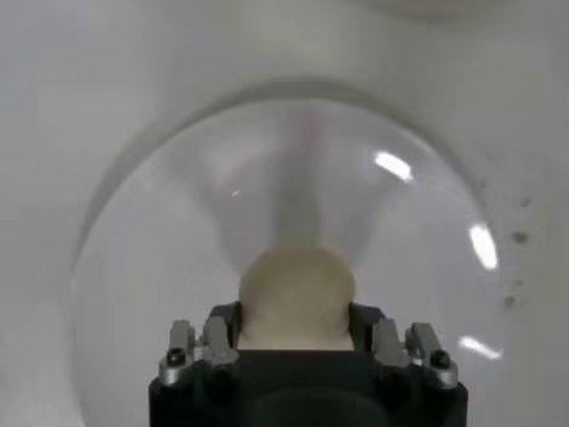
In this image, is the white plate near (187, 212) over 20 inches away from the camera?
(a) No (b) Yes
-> a
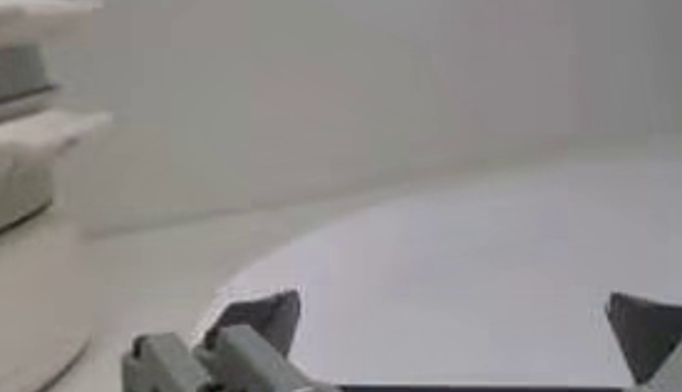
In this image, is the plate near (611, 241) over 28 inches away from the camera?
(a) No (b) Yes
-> a
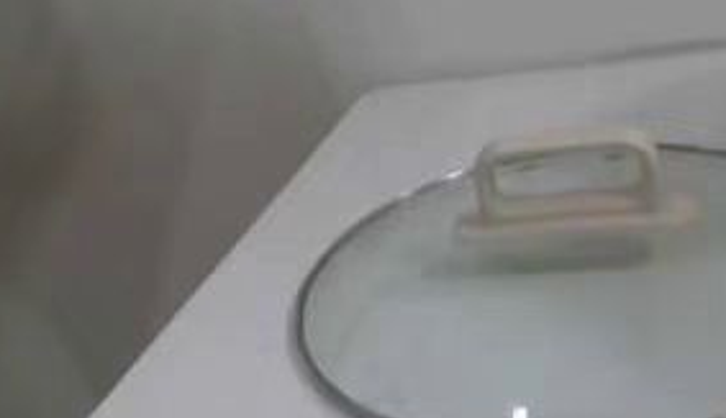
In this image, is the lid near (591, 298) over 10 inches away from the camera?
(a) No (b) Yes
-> b
